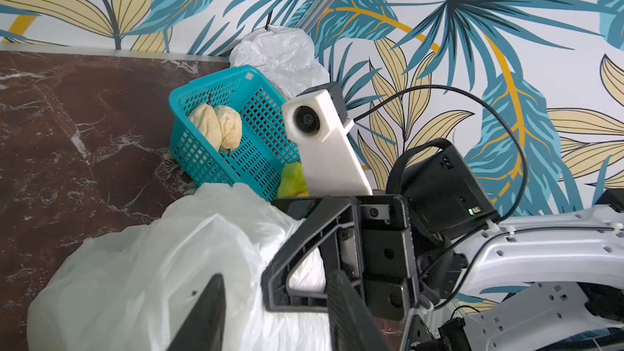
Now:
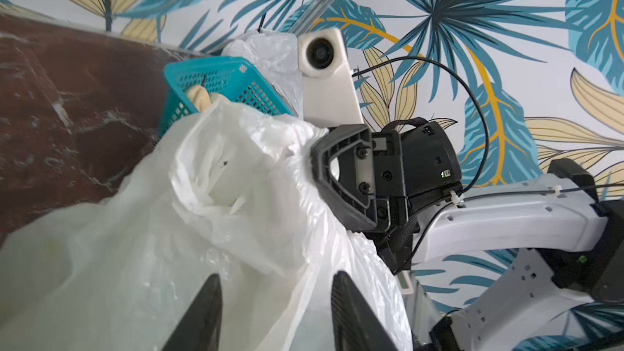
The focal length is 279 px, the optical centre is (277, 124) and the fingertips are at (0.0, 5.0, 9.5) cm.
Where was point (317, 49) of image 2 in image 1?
[304, 115]
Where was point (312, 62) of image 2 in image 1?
[299, 128]
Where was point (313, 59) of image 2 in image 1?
[301, 124]
